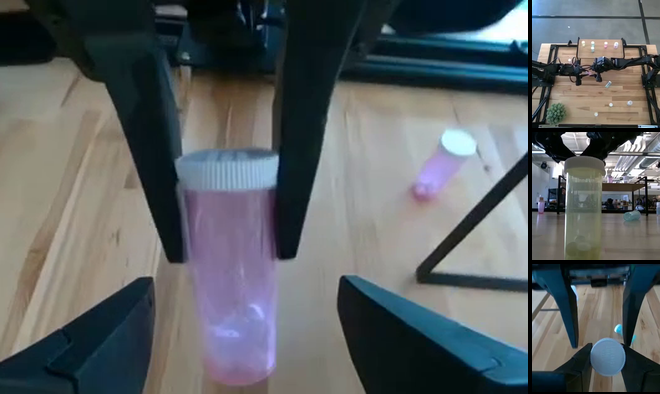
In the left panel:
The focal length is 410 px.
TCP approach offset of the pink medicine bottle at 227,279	0.009 meters
